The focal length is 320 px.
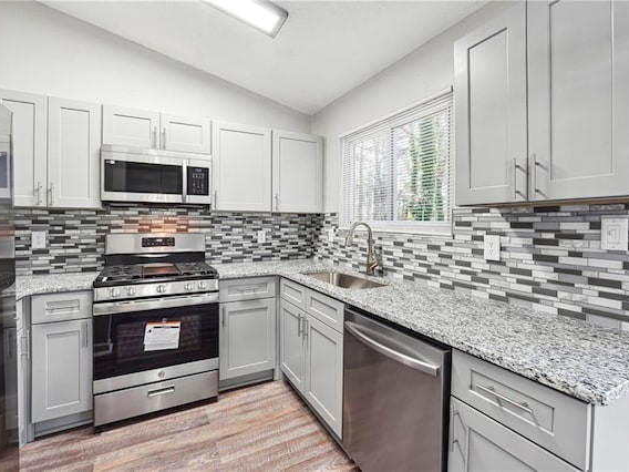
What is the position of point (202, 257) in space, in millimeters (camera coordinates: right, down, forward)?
(-997, 192, 2821)

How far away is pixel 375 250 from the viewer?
8.08 ft

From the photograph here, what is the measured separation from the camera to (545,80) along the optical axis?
115cm

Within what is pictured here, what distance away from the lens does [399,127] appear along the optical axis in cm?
236

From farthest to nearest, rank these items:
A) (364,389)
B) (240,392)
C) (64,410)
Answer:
(240,392), (64,410), (364,389)

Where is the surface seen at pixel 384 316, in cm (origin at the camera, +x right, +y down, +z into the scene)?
(31, 36, 142)

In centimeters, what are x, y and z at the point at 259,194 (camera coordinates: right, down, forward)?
(-49, -36, 282)

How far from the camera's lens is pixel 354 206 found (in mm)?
2872

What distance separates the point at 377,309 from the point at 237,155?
6.11 ft

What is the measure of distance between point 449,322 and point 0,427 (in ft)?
5.68

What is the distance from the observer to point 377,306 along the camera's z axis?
1.52m

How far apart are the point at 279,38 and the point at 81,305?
218cm

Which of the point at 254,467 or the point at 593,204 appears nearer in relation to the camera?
the point at 593,204

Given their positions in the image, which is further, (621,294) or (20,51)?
(20,51)

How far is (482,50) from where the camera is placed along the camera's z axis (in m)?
1.37

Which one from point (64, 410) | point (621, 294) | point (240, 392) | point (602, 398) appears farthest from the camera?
point (240, 392)

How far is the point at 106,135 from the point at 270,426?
229 centimetres

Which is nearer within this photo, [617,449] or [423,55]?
[617,449]

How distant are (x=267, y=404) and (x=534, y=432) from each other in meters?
1.84

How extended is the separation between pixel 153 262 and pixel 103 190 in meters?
0.69

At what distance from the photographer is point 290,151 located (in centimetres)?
296

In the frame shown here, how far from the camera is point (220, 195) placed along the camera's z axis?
265 centimetres

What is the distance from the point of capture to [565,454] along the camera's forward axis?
0.83m
